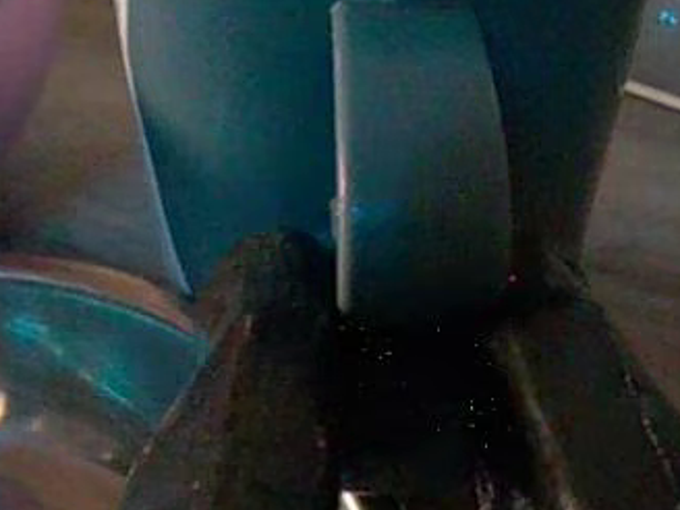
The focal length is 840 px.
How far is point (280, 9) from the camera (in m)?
0.09
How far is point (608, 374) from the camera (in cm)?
6.7
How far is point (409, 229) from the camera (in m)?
0.07
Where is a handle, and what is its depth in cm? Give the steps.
Location: (421, 206)
Endpoints: (336, 160), (506, 160)
Size in pixels = 506 - 336 = 170 px
Actual size: about 1.4 cm
Depth = focal length * actual size / size in pixels = 840 * 1.4 / 170 = 6.9 cm
